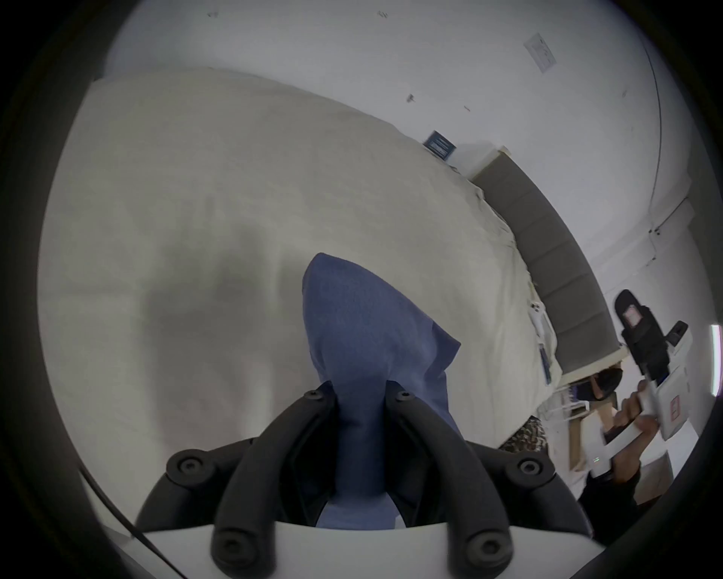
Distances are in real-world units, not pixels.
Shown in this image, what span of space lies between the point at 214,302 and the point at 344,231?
18.4 cm

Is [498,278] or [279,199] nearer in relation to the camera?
[279,199]

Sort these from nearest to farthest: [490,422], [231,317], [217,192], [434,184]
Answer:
[231,317], [217,192], [490,422], [434,184]

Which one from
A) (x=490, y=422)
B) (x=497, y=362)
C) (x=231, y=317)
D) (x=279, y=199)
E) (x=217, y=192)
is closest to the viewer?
(x=231, y=317)

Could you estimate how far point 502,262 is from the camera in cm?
61.8

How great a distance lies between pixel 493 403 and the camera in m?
0.307

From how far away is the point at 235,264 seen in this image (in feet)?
0.588

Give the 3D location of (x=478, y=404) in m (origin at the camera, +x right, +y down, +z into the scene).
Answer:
(0.193, 0.189, 0.286)

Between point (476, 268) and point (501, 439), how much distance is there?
1.287 feet

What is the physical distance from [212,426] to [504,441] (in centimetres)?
47.4

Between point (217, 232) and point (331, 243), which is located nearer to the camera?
point (217, 232)

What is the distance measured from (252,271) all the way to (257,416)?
0.427 ft

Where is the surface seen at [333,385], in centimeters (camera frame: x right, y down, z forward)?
(-1.4, 4.9, 10.2)

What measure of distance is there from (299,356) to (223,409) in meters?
0.082

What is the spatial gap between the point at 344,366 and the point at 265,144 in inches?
13.67

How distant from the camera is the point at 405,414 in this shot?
0.247 ft

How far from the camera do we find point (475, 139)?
0.896 meters

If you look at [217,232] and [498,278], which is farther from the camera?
[498,278]

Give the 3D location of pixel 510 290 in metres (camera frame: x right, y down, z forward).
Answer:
(0.452, 0.002, 0.552)

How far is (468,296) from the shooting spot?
1.307ft

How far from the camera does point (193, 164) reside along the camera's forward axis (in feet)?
0.606

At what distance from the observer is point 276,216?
22.7 cm

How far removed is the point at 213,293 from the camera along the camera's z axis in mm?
158
